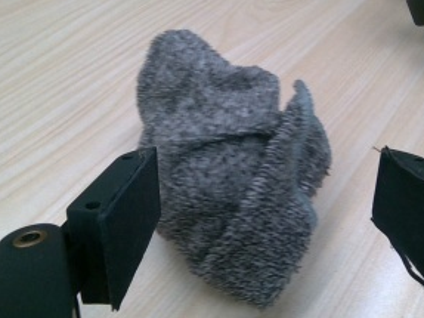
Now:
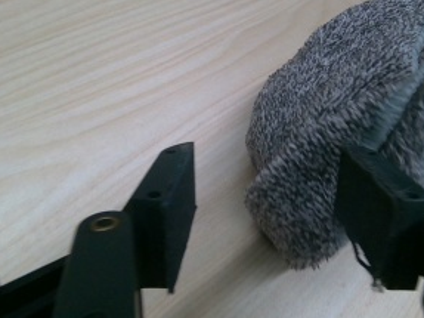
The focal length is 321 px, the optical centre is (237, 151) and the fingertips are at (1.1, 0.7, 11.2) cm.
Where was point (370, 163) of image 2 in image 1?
[104, 232]
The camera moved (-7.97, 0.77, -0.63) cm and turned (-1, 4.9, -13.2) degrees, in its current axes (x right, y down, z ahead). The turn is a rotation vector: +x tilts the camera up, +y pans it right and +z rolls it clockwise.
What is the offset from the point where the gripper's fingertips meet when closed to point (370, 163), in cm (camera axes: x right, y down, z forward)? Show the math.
Same point in image 1: (104, 232)
Lens distortion: small
With the camera's turn undone = (104, 232) rotated by (1, -4.9, 13.2) degrees = (56, 192)
Parallax in x = 56 - 370 = -314 px
Pixels from centre = 56 - 237 = -181 px
Depth = (focal length * move right - pixels from centre * move ahead) / parallax = (321 * (-7.97) - (-181) * (-0.63)) / (-314) = (-2558.37 - 114.03) / (-314) = -2672.4 / (-314) = 8.5 cm
Right of the camera = (x - centre x) * depth / focal length = (370 - 237) * 8.5 / 321 = 3.5 cm
Down from the camera = (y - centre y) * depth / focal length = (163 - 151) * 8.5 / 321 = 0.3 cm
Offset = (right, down, depth) - fingertips = (3.5, 0.3, 8.5) - (1.1, 0.7, 11.2) = (2.4, -0.4, -2.7) cm
Between the fingers? maybe
